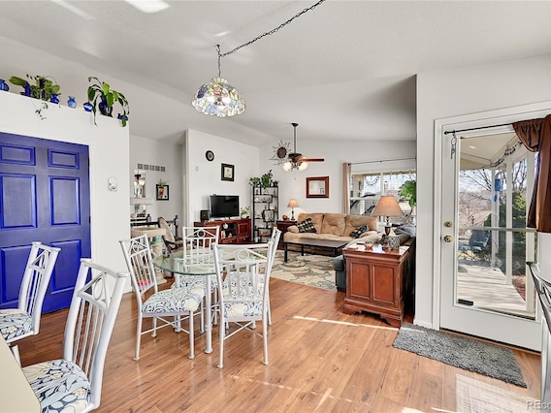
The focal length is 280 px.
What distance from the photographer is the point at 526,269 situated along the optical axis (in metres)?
2.40

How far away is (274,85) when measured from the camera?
3.37m

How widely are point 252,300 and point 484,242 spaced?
85.9 inches

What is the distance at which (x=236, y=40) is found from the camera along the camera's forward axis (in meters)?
2.41

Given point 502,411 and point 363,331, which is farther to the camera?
point 363,331

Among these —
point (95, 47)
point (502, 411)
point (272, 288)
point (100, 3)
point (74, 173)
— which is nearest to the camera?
point (502, 411)

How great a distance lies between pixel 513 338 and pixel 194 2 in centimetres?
368

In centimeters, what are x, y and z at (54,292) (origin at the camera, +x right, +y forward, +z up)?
(-242, 309, -94)

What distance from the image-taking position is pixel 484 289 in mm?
2542

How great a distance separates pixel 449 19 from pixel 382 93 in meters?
1.48

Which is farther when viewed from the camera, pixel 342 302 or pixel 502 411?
pixel 342 302

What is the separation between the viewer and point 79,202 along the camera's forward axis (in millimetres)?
3269

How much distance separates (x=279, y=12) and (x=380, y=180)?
559 centimetres

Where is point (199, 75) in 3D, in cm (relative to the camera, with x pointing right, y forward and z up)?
(-86, 316, 148)

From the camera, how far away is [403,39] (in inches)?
87.1

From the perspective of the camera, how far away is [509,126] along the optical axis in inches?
93.7

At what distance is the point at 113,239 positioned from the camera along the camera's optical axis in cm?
361

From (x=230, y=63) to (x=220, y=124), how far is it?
3628 mm

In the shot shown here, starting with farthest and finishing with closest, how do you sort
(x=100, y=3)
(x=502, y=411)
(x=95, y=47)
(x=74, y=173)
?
(x=74, y=173) → (x=95, y=47) → (x=100, y=3) → (x=502, y=411)

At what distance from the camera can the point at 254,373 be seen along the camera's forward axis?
6.70ft

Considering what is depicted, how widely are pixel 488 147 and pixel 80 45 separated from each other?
392 cm

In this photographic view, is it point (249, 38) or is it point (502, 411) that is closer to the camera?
point (502, 411)

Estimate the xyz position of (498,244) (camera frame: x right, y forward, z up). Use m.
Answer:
(2.02, 2.52, -0.35)
